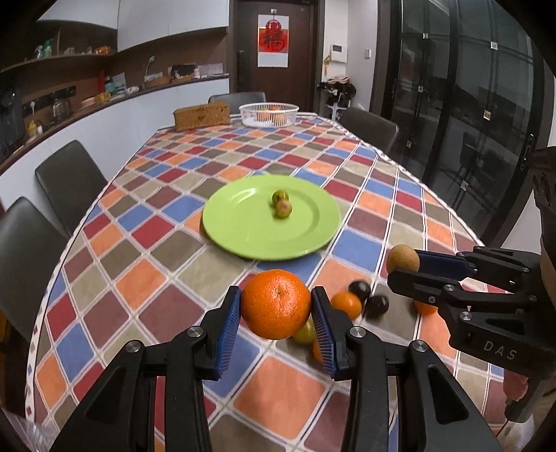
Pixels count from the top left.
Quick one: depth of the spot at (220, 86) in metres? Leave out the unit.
1.574
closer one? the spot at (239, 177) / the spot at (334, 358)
spot at (334, 358)
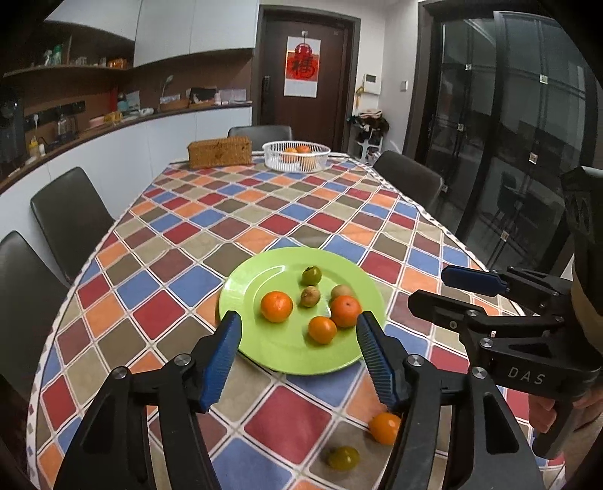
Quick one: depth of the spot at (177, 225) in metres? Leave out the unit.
0.467
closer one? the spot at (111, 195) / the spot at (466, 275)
spot at (466, 275)
